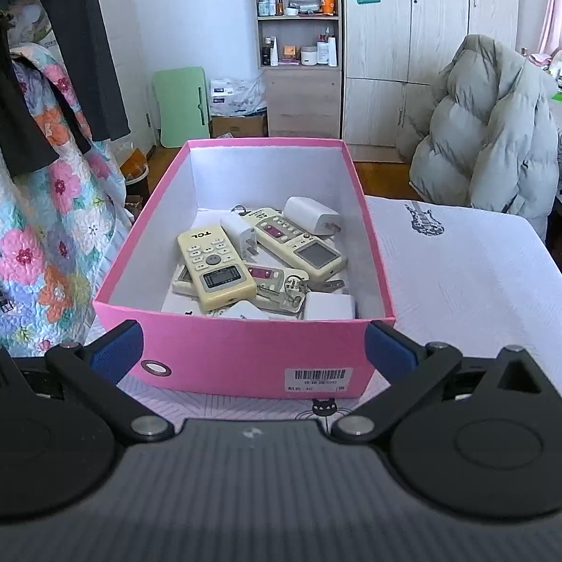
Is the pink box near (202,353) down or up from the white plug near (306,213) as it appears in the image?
Down
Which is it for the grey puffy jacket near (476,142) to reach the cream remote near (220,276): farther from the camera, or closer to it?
Closer
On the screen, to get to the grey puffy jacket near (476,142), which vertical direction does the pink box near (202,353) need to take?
Up
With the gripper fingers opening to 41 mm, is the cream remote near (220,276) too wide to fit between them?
Yes
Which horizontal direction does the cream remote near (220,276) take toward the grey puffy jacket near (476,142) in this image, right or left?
Right
